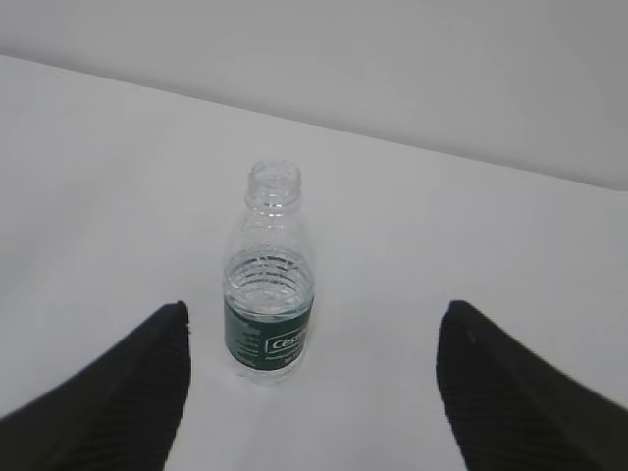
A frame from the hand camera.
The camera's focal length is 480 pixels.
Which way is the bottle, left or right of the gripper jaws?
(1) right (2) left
(2) left
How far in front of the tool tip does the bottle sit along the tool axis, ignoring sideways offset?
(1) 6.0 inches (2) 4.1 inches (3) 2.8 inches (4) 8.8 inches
(1) 6.0 inches
